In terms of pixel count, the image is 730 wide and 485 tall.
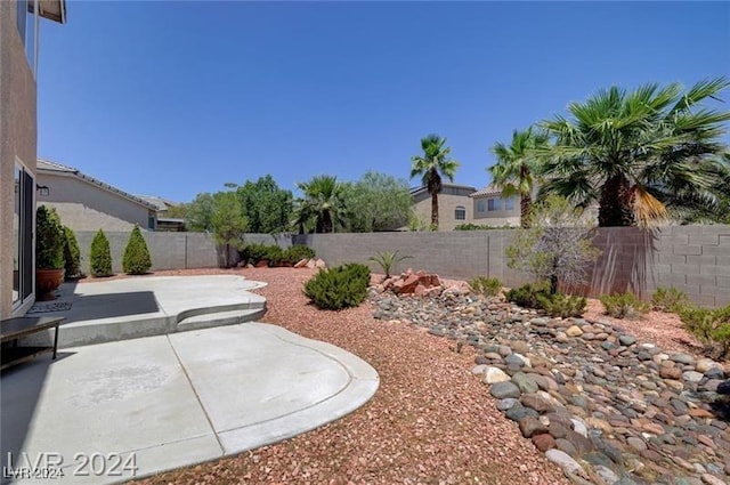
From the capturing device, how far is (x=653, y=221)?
7559 millimetres

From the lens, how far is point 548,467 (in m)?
2.65

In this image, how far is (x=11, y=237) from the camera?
187 inches

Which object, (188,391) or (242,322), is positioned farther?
(242,322)

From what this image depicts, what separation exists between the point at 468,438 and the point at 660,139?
320 inches

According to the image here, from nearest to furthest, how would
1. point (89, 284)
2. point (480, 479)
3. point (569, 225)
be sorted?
point (480, 479) → point (569, 225) → point (89, 284)

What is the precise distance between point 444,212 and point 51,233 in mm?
27013

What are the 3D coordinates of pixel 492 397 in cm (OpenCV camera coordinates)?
(135, 165, 361)

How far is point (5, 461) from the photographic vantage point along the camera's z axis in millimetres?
2182

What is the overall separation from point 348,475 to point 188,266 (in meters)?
15.9

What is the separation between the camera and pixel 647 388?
15.3ft

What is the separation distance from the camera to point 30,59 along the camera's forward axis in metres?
6.27

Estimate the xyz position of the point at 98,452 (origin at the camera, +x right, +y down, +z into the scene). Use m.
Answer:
(-1.83, 1.45, 2.33)

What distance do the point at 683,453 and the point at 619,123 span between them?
6727 mm

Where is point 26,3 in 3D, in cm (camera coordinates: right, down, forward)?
(-589, -415, 590)

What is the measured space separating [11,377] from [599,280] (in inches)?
422

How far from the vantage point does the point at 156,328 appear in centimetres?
531

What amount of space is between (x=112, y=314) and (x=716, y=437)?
27.1 ft

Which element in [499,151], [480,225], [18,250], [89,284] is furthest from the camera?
[480,225]

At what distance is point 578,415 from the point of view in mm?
3740

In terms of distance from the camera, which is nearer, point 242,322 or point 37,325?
point 37,325

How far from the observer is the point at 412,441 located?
107 inches
